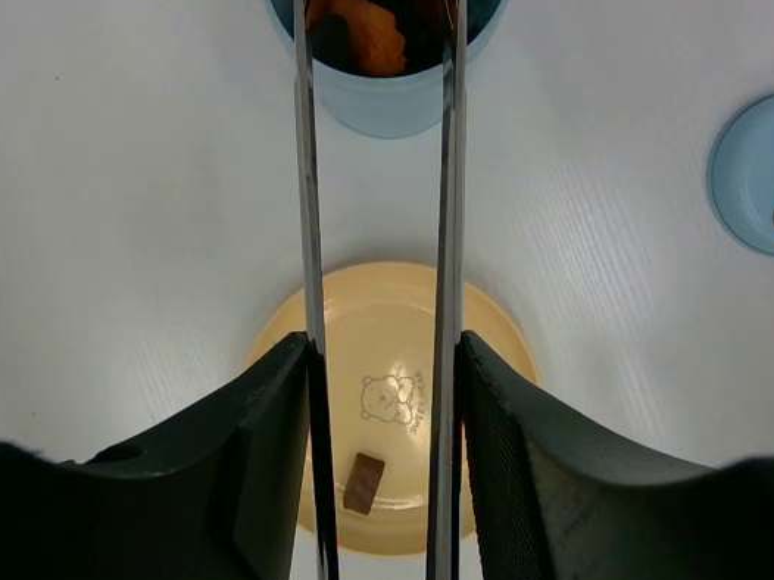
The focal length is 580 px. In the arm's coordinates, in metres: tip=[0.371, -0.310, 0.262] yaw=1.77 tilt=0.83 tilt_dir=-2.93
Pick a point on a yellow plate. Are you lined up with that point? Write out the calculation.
Yellow plate: at (378, 303)
Spot straight below the gripper: (388, 287)
Error right in the image ≈ -0.006 m
Error up in the image ≈ -0.011 m
Image right, in the arm's axes = (cos(yaw), sin(yaw)) = (cos(1.77), sin(1.77)) = (-0.198, 0.980)
Image up, in the arm's axes = (-sin(yaw), cos(yaw)) = (-0.980, -0.198)
Move = error right × image right + error up × image up = -0.006 × (-0.198, 0.980) + (-0.011) × (-0.980, -0.198) = (0.012, -0.004) m
Goal = tip + move = (0.371, -0.310) + (0.012, -0.004) = (0.383, -0.314) m
Length of the move = √(0.012² + (-0.004)²) = 0.013 m
Lined up (within 0.02 m)? 0.013 < 0.02, so yes
